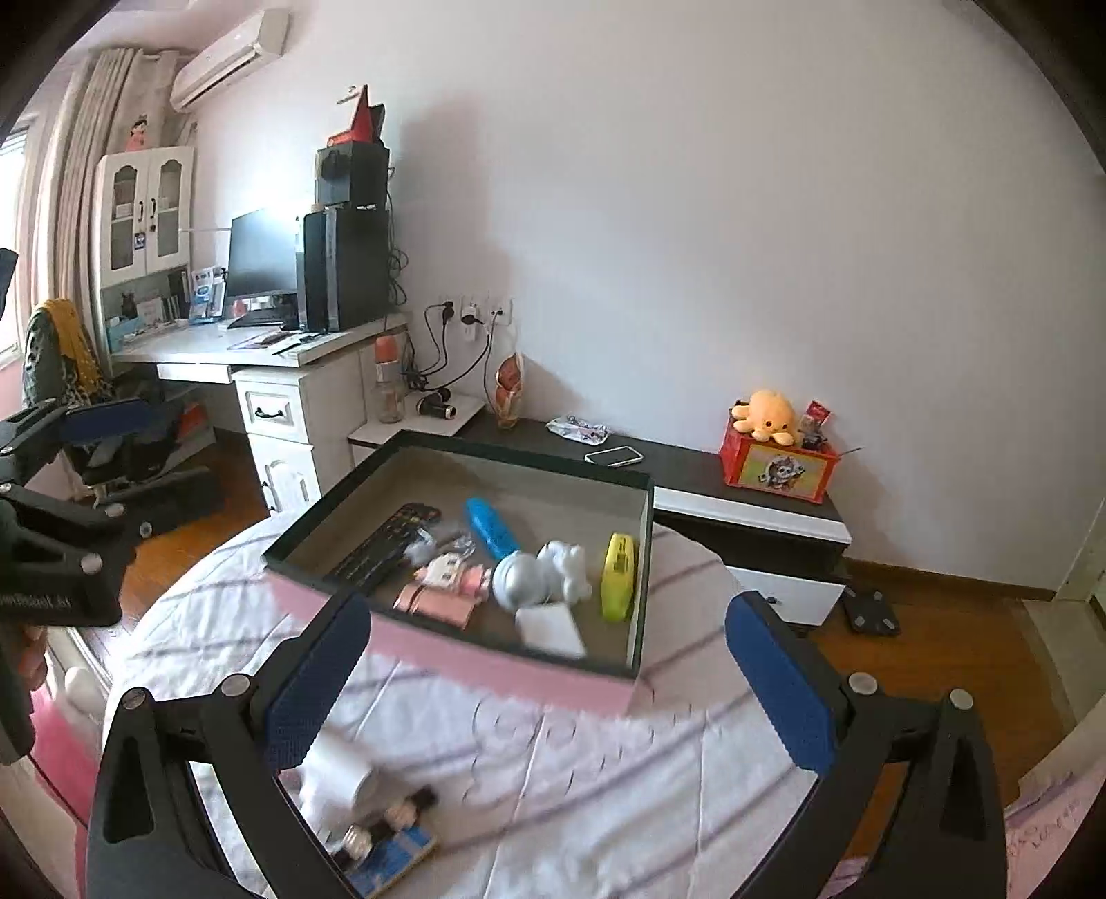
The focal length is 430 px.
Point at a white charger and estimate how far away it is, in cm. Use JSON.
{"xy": [549, 626], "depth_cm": 27.9}
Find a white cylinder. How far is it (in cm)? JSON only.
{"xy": [339, 770], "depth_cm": 15.2}
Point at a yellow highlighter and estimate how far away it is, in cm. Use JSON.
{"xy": [618, 577], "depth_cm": 33.1}
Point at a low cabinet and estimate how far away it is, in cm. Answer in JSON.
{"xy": [747, 512], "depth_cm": 101.3}
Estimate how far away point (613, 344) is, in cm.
121.6
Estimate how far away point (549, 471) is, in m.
0.431
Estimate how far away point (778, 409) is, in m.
1.001
